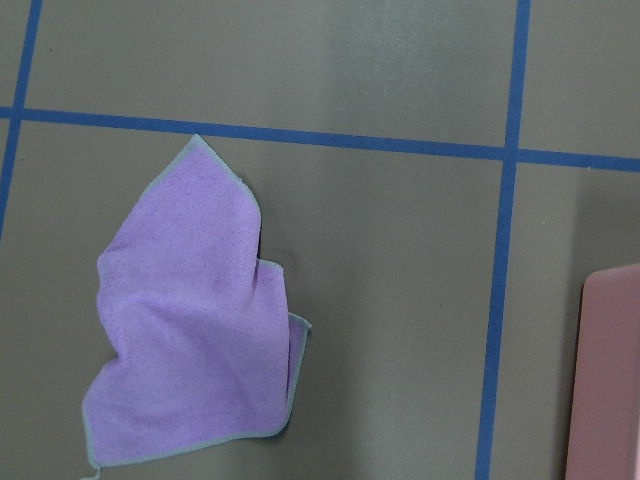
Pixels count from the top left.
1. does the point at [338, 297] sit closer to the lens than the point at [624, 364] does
No.
